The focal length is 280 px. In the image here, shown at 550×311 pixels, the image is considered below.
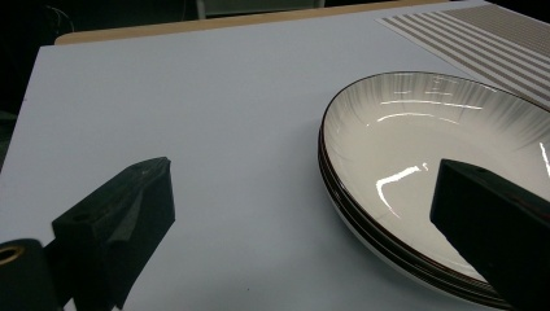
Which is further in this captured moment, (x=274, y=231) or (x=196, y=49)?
(x=196, y=49)

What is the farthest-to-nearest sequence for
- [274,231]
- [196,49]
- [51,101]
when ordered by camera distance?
1. [196,49]
2. [51,101]
3. [274,231]

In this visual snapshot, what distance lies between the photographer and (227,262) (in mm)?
171

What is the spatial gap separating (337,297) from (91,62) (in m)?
0.36

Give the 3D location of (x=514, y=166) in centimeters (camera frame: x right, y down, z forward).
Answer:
(18.8, 0.8, 21.9)

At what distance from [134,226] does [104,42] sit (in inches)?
15.43

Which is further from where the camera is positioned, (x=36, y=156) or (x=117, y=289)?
(x=36, y=156)

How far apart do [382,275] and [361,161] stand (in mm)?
83

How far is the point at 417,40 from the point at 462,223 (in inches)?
16.36

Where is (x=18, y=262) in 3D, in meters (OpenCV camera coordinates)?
(-0.045, 0.019, 0.049)

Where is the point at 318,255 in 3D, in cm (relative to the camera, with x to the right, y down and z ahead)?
(2.7, 6.3, 17.8)

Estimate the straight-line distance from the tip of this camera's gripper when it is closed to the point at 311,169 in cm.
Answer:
11.7

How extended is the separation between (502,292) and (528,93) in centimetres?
36.3

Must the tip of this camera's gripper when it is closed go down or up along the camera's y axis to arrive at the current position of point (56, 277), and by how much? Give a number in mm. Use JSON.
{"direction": "down", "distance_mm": 18}

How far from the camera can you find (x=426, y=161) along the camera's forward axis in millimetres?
228

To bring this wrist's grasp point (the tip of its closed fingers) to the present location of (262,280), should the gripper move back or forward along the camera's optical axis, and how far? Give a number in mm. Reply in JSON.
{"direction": "forward", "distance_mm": 52}

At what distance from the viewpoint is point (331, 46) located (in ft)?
1.28

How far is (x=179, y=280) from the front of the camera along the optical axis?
0.532 ft

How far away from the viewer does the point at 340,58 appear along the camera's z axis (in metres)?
0.37

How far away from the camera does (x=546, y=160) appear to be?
0.676 ft

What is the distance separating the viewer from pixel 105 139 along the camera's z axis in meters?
0.24

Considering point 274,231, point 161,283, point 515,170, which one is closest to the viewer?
point 161,283

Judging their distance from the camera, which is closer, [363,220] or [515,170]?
[363,220]

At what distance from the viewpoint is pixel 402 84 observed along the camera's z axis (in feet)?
0.81

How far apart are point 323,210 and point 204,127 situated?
0.13 meters

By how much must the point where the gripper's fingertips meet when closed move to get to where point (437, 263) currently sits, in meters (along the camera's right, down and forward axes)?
(0.064, 0.042, 0.014)

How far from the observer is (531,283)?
2.53 inches
